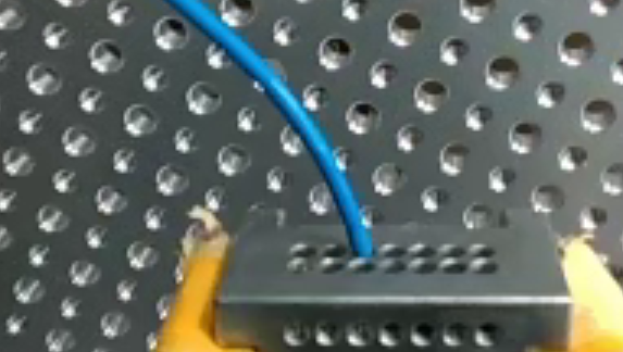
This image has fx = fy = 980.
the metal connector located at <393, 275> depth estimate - 0.114 m
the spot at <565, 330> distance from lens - 0.110 m
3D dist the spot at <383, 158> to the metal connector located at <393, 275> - 0.161 m
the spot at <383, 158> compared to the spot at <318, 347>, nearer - The spot at <318, 347>
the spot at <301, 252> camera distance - 0.120 m
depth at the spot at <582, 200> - 0.270 m
